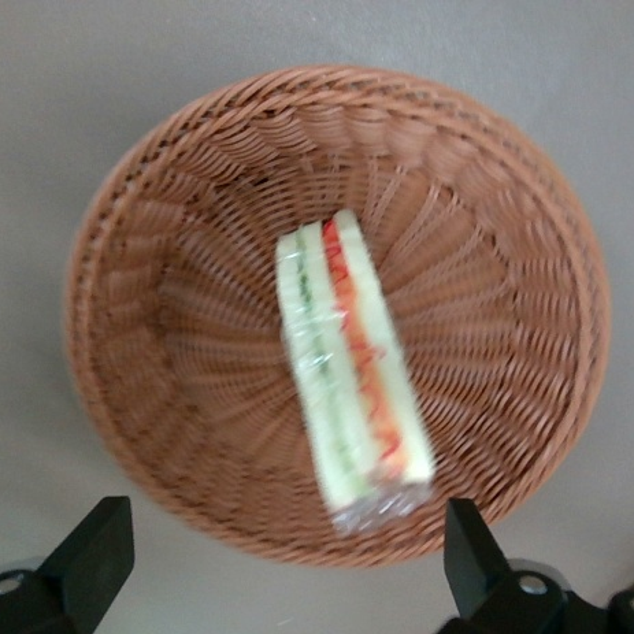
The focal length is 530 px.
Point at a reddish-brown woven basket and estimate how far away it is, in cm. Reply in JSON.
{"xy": [151, 411], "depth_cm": 33.0}
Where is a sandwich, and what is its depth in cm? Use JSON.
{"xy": [348, 370], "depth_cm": 24.6}
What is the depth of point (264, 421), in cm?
34.8
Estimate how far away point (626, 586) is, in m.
0.413
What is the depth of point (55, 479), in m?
0.399
